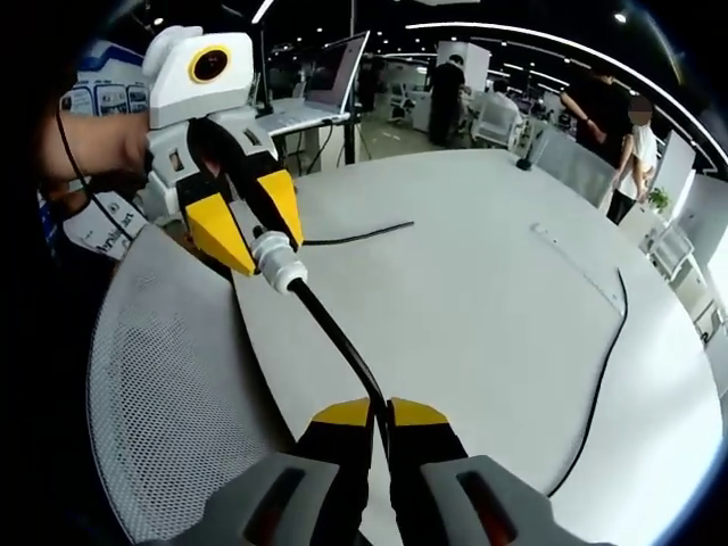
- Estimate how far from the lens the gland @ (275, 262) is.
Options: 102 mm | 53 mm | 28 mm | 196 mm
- 102 mm
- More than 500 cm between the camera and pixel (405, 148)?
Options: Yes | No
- No
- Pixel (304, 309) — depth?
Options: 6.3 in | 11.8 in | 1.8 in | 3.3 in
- 11.8 in
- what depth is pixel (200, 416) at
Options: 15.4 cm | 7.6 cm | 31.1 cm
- 15.4 cm
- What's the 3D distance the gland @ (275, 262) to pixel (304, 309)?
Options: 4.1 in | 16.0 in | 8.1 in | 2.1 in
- 8.1 in
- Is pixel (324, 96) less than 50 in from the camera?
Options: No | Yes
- Yes
